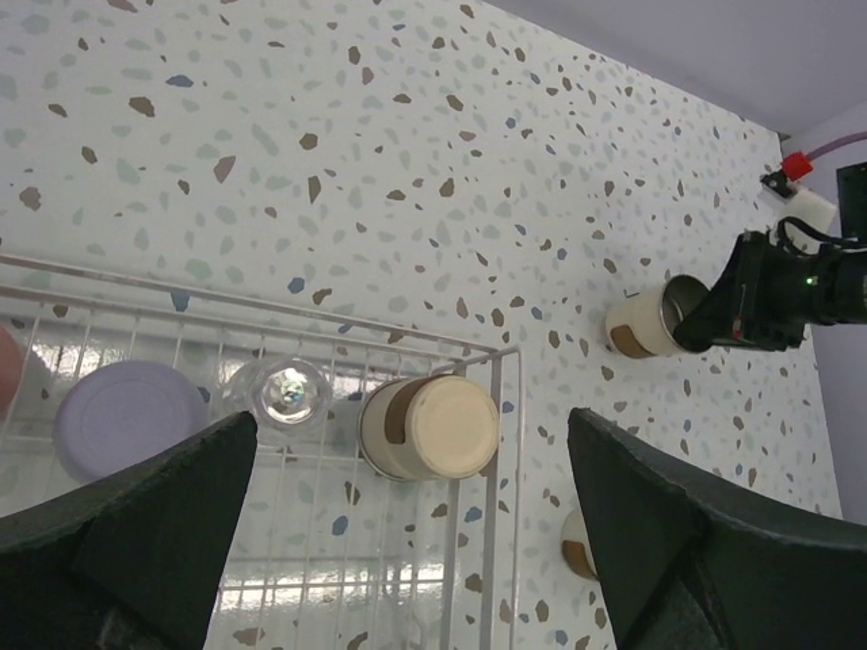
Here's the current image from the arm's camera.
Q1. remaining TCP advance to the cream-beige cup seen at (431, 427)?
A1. 9.0 centimeters

